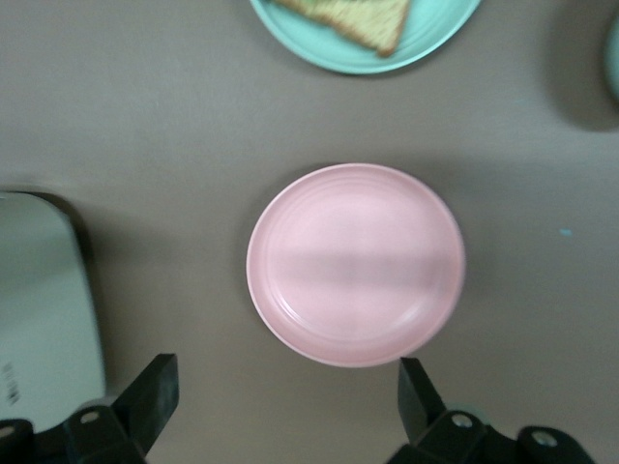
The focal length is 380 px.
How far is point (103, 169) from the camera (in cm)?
34.6
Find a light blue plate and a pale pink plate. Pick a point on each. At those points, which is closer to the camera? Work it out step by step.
Light blue plate: at (435, 19), depth: about 29.6 cm
Pale pink plate: at (355, 255), depth: about 36.2 cm
Depths: 29.6 < 36.2
Closer: light blue plate
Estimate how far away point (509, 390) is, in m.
0.398
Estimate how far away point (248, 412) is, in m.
0.413
